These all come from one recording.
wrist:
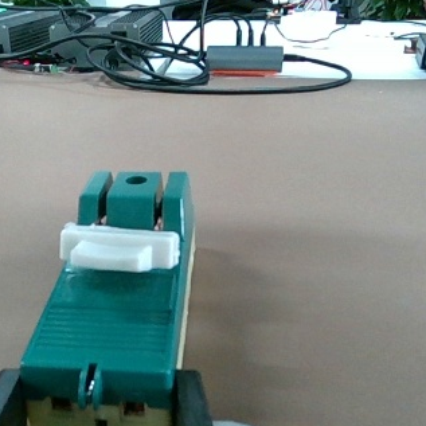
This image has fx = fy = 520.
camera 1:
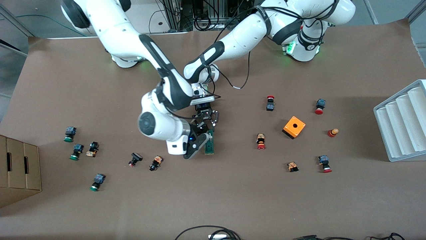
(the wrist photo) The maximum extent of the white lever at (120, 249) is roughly 3.9 cm.
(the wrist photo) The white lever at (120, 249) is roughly 1.4 cm across.
